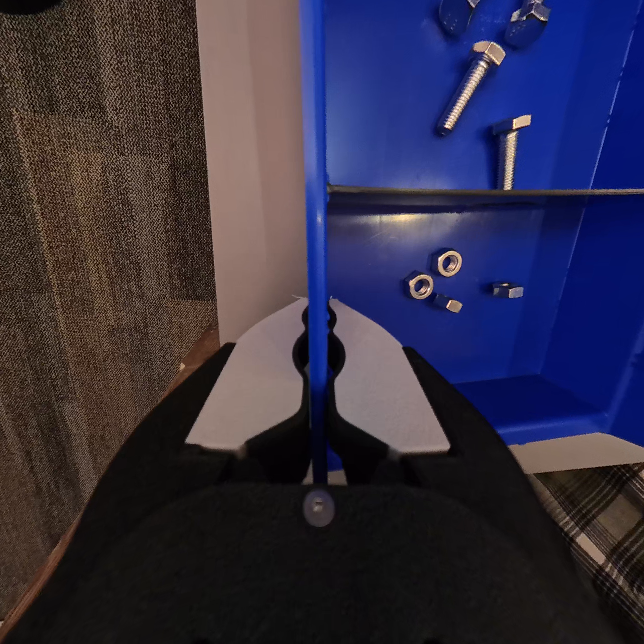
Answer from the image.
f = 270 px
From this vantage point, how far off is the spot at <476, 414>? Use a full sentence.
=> Measured from the camera, the spot at <476, 414> is 72mm away.
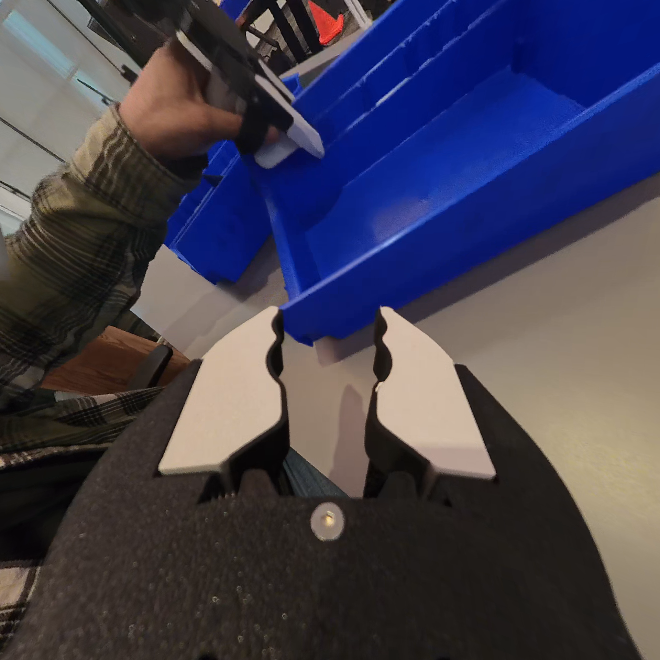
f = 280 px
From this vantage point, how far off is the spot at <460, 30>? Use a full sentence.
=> Measured from the camera, the spot at <460, 30> is 252mm away.
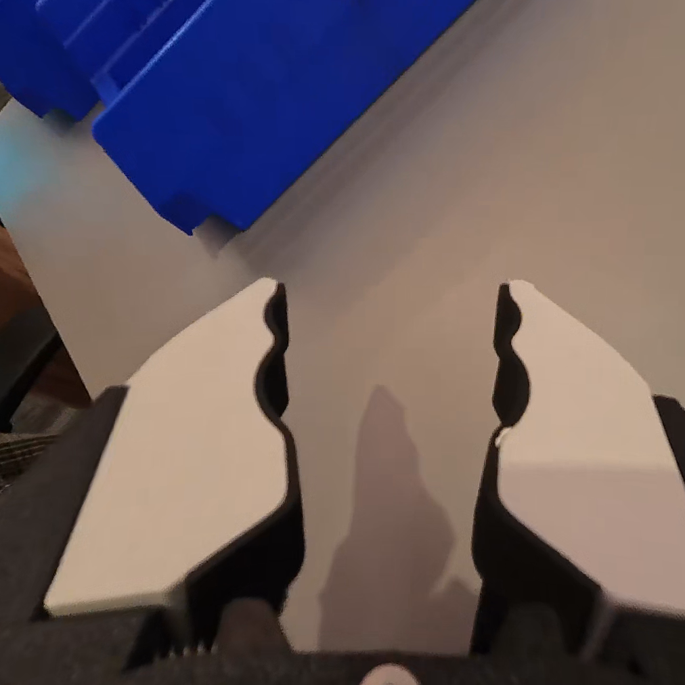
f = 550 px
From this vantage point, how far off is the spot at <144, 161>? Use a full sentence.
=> Measured from the camera, the spot at <144, 161> is 266mm away.
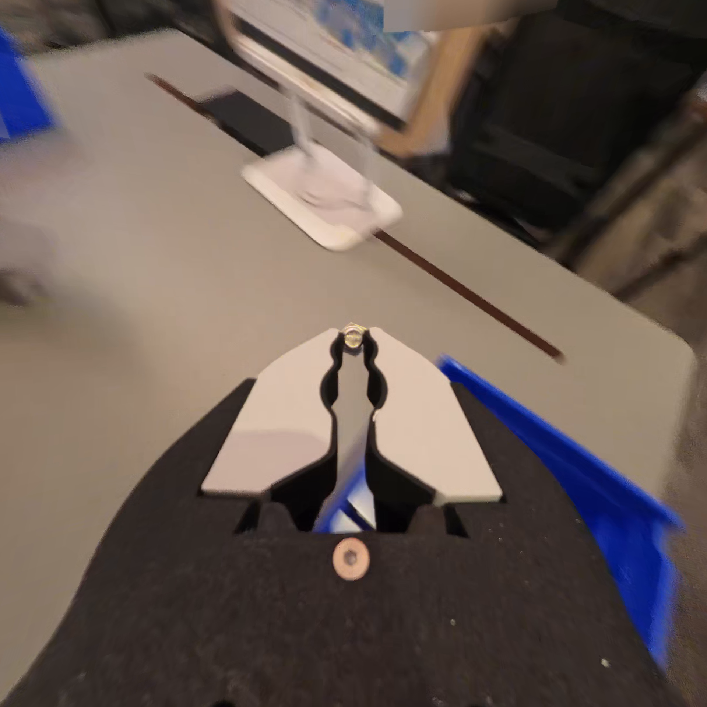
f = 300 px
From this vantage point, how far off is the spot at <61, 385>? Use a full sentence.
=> Measured from the camera, the spot at <61, 385> is 307mm away.
